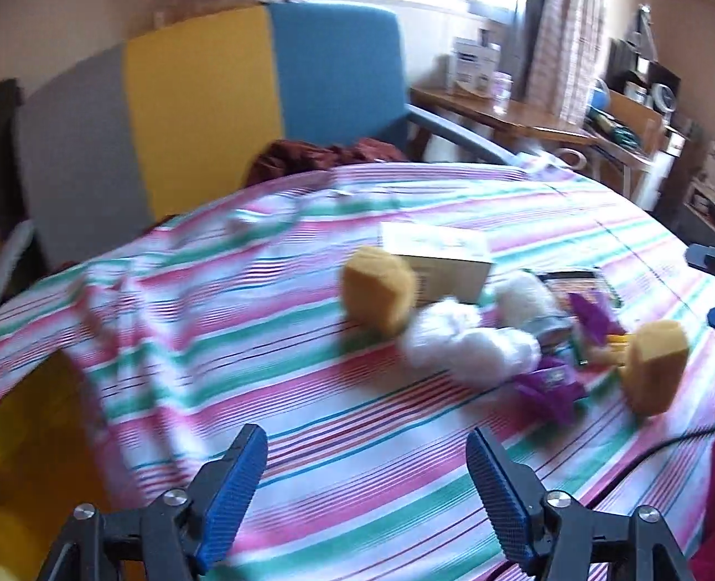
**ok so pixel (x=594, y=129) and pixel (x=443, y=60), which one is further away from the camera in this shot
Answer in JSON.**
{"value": "pixel (x=594, y=129)"}

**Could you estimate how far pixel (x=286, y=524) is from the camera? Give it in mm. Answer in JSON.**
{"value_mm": 161}

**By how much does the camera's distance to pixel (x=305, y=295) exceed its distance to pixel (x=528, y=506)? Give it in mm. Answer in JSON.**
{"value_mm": 246}

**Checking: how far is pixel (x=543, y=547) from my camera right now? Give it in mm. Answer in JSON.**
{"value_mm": 51}

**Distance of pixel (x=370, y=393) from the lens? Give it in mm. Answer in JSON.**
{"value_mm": 237}

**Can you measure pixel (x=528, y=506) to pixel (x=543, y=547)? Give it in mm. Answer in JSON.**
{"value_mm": 12}

